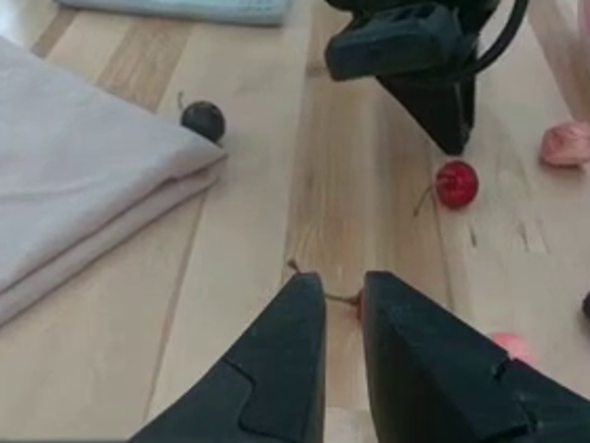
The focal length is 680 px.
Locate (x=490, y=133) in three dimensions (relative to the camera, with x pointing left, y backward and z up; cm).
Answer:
(-11.8, -41.4, 5.4)

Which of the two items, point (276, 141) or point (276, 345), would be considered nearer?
point (276, 345)

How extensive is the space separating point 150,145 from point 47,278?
9.6cm

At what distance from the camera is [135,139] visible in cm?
36.3

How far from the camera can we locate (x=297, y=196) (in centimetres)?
35.7

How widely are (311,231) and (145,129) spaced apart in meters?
0.112

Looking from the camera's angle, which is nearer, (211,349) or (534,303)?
(211,349)

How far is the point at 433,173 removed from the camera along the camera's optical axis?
1.249ft

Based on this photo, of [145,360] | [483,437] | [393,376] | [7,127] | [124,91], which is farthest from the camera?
[124,91]

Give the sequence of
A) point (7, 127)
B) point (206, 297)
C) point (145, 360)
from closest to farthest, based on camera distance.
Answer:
point (145, 360) → point (206, 297) → point (7, 127)

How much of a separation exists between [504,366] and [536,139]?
0.365 m

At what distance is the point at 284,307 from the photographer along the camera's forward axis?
9.2 cm

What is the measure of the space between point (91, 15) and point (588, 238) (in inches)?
14.80

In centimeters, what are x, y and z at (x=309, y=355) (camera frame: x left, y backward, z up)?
(-0.2, -7.7, -1.5)

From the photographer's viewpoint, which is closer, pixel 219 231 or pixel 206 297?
pixel 206 297

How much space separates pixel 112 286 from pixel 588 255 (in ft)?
0.748

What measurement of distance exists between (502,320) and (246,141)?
172mm

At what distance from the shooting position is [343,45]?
30.1cm

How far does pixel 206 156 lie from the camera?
1.166ft

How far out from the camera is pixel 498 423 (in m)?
0.062

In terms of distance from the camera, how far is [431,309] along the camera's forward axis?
0.091 meters

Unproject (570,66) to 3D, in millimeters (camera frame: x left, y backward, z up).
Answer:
(-197, -487, 112)

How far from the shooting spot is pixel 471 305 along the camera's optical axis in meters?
0.307
